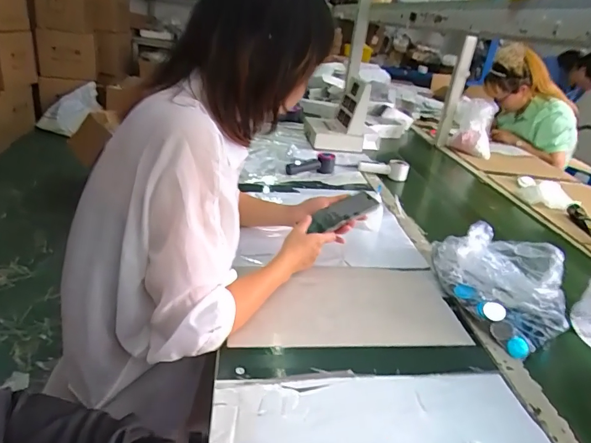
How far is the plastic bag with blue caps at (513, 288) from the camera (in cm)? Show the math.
Edges: (433, 244), (568, 329)
Actual size ≈ 28.3 cm
Size in pixels = √((568 − 433)² + (329 − 244)²) = 160 px
Focal length ≈ 430 px
Distance from the camera = focal length × actual size / size in pixels = 430 × 28.3 / 160 = 76.1 cm
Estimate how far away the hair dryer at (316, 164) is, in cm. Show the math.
Edges: (286, 165), (335, 164)
Actual size ≈ 15.0 cm
Size in pixels = √((335 − 286)² + (165 − 164)²) = 49 px
Distance from the camera = focal length × actual size / size in pixels = 430 × 15.0 / 49 = 131.6 cm
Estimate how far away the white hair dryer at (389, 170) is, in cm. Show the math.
Edges: (359, 162), (407, 176)
Actual size ≈ 16.0 cm
Size in pixels = √((407 − 359)² + (176 − 162)²) = 50 px
Distance from the camera = focal length × actual size / size in pixels = 430 × 16.0 / 50 = 137.6 cm
